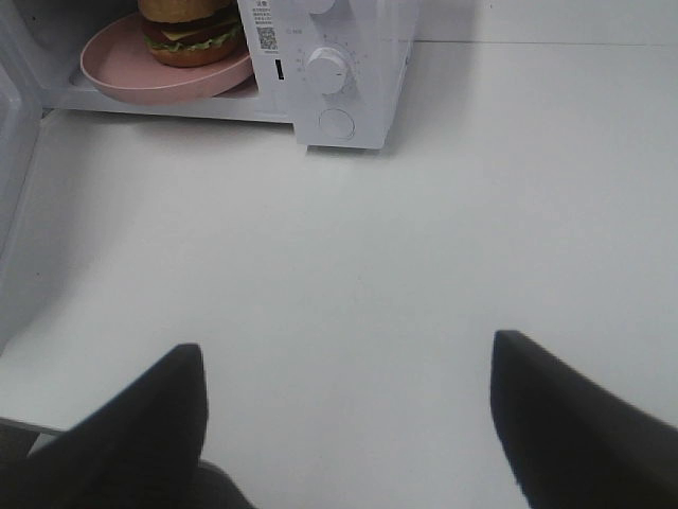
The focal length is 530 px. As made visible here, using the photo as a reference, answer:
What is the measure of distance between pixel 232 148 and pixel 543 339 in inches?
14.67

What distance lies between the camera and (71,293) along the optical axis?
47.0 centimetres

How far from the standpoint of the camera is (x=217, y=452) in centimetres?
36.4

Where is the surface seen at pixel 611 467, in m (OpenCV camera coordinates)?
(0.037, 0.032, 0.073)

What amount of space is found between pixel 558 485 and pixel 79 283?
470 millimetres

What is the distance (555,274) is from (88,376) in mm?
379

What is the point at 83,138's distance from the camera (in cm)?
62.4

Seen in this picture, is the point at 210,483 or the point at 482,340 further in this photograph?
the point at 482,340

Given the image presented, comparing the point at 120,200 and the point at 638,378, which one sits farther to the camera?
the point at 120,200

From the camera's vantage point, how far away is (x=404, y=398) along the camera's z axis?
1.231 ft

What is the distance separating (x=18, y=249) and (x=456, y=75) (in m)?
0.51

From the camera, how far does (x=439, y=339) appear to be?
1.325 ft

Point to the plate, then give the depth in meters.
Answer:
(117, 66), 0.606 meters

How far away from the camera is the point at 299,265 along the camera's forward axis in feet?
1.53

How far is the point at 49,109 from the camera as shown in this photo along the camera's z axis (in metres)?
0.63

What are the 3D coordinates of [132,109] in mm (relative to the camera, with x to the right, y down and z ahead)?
(-239, -145, 618)

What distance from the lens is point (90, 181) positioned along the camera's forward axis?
0.57 metres

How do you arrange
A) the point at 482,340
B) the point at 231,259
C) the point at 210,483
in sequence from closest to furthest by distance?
the point at 210,483 < the point at 482,340 < the point at 231,259

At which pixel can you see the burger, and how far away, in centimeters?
(191, 29), 53.3 centimeters
